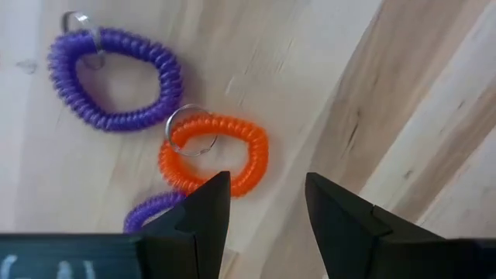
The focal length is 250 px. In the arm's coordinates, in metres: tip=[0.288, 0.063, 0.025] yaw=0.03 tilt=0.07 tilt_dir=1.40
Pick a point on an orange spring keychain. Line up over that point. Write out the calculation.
Orange spring keychain: pixel (215, 155)
Spot straight below the gripper: (269, 168)
Offset right in the image ≈ -0.028 m
Offset up in the image ≈ 0.006 m
Image right, in the arm's axes = (cos(yaw), sin(yaw)) = (cos(0.03), sin(0.03)) = (1.000, 0.030)
Image up, in the arm's axes = (-sin(yaw), cos(yaw)) = (-0.030, 1.000)
Move = offset right × image right + offset up × image up = -0.028 × (1.000, 0.030) + 0.006 × (-0.030, 1.000) = (-0.028, 0.005) m
New position = tip + move = (0.288, 0.063) + (-0.028, 0.005) = (0.260, 0.068) m
Distance to move = √((-0.028)² + 0.005²) = 0.028 m
Lined up before moving (within 0.02 m)? 0.028 ≥ 0.02, so no
